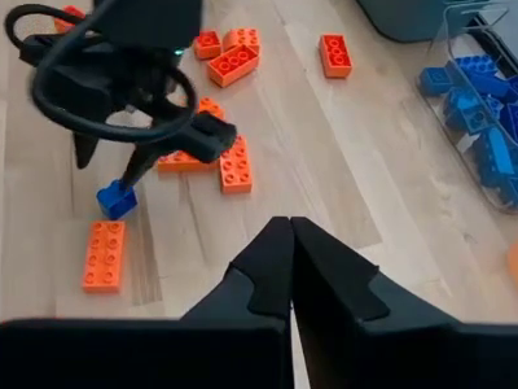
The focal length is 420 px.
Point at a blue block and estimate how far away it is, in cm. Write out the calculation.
Pixel: (117, 201)
Opposite edges: (102, 209), (133, 188)
Apparent size = √((133 - 102)² + (209 - 188)²) = 37 px
Actual size ≈ 3.5 cm
Depth = focal length · actual size / apparent size = 420 · 3.5 / 37 = 39.7 cm
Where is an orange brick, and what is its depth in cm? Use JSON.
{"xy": [235, 166], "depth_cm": 45.9}
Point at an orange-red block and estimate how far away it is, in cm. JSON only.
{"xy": [336, 60], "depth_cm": 56.5}
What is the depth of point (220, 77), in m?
0.524
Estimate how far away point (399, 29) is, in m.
0.611
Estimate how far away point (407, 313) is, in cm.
6.0
